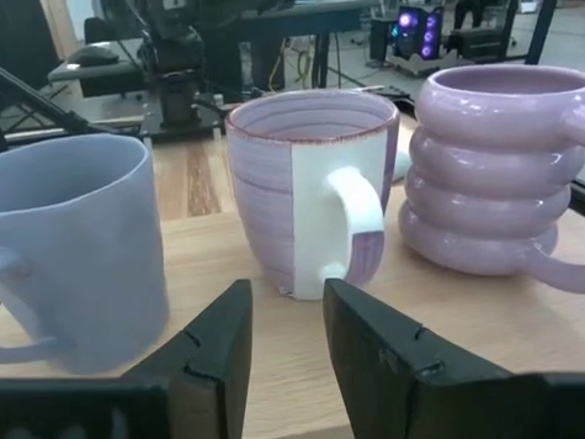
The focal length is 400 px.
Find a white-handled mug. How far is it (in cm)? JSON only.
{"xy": [312, 202], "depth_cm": 17.9}
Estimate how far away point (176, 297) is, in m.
0.245
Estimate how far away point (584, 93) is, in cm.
18.0
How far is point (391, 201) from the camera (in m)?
0.325
